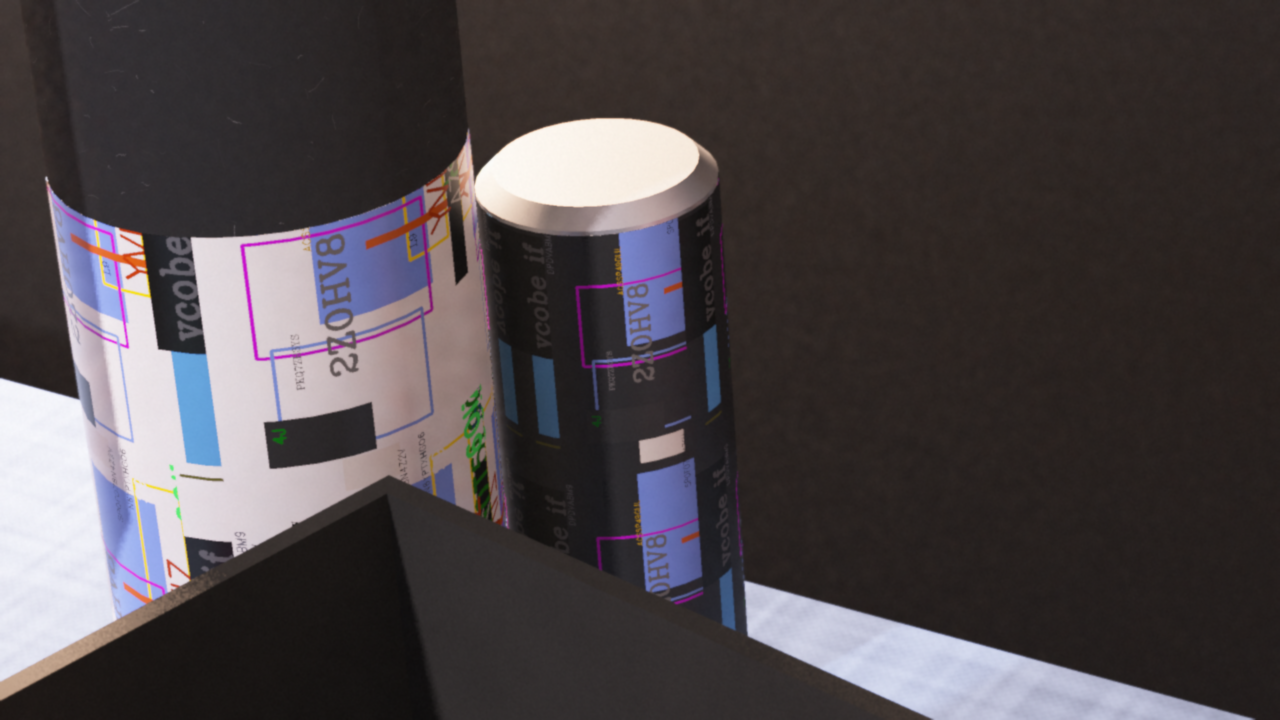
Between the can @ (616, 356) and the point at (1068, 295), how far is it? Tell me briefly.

Roughly 0.269m.

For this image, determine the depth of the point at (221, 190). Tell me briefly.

Around 0.746m.

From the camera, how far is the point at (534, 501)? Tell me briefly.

Close to 0.839m.

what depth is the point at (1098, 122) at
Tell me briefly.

Around 1.022m.

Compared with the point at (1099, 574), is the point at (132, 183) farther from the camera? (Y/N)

N.

